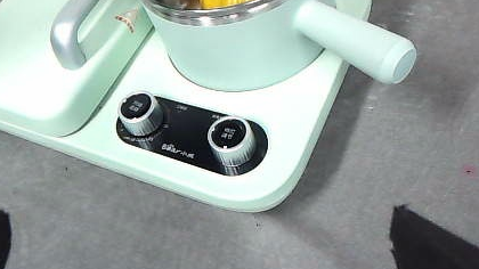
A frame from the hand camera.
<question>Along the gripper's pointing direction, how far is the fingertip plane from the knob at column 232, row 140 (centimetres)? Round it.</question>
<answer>about 23 centimetres</answer>
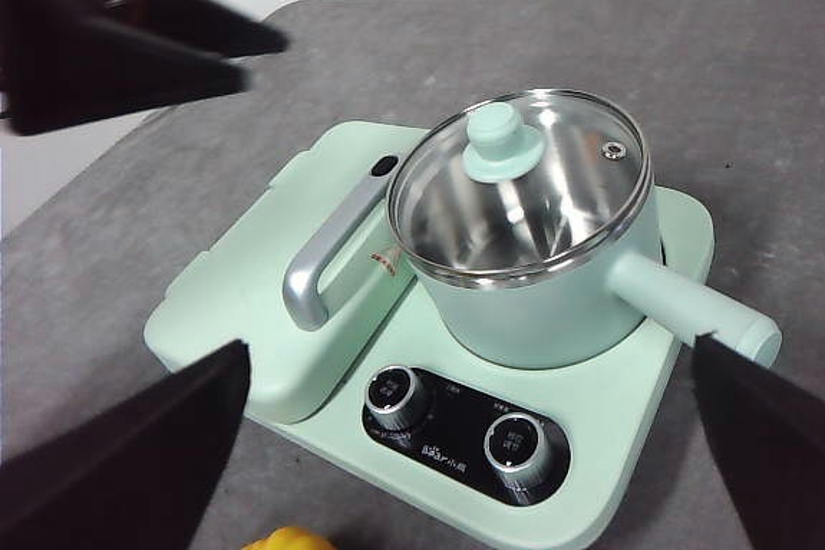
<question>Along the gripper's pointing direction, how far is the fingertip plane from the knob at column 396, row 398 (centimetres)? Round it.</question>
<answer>about 21 centimetres</answer>
